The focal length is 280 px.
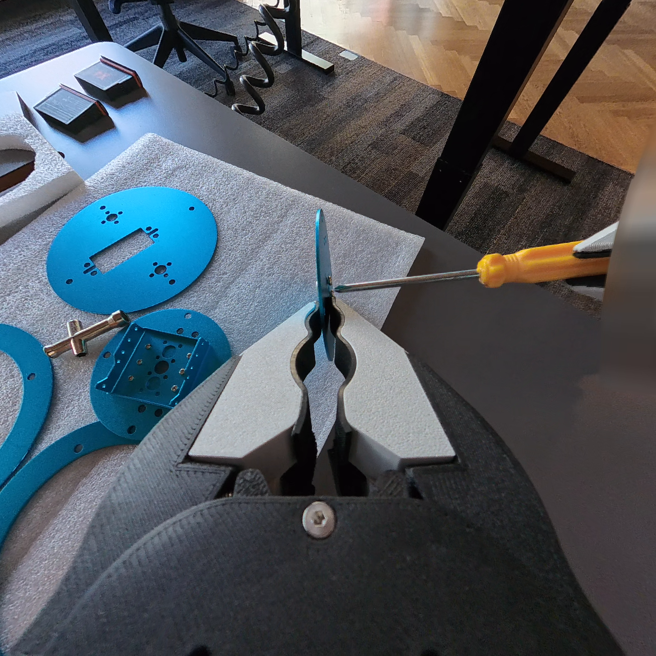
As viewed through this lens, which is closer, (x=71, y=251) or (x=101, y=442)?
(x=101, y=442)

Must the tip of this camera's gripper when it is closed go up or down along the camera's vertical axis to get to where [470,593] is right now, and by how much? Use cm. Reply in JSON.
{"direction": "down", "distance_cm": 5.5}

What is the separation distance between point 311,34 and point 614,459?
2.64 meters

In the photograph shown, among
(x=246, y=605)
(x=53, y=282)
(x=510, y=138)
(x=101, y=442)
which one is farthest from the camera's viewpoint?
(x=510, y=138)

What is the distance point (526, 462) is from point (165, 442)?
182 mm

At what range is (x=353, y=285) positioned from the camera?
0.505 ft

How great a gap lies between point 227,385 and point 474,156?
630 millimetres

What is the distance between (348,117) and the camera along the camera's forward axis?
1.46 m

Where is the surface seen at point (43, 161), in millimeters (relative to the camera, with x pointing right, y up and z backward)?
(-236, 138, -229)

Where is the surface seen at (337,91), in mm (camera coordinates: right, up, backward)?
(51, 1346, -1563)

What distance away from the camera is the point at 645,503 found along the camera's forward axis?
0.486 ft

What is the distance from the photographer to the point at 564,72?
1054 mm

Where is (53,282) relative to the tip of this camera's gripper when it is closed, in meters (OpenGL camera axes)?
(-0.190, 0.017, -0.039)

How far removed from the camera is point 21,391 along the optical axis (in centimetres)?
16.2

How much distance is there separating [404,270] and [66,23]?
3040 mm

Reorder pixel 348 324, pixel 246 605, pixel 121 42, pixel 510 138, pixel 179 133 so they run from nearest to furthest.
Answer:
pixel 246 605 < pixel 348 324 < pixel 179 133 < pixel 510 138 < pixel 121 42

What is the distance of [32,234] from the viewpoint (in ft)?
0.69

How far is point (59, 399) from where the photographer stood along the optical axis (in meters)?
0.16

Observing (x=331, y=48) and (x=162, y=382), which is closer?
(x=162, y=382)

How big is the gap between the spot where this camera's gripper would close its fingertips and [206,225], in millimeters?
133

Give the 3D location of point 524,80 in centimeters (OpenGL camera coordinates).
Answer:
(29.0, 36.5, -40.6)

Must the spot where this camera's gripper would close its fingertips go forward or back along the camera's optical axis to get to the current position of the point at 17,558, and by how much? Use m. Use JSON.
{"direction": "back", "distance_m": 0.023}

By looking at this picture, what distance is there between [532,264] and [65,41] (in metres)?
2.88

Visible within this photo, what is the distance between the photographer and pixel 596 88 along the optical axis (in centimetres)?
165.6

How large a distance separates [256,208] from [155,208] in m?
0.08

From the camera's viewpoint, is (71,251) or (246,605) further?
(71,251)

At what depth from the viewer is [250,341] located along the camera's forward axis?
179 mm
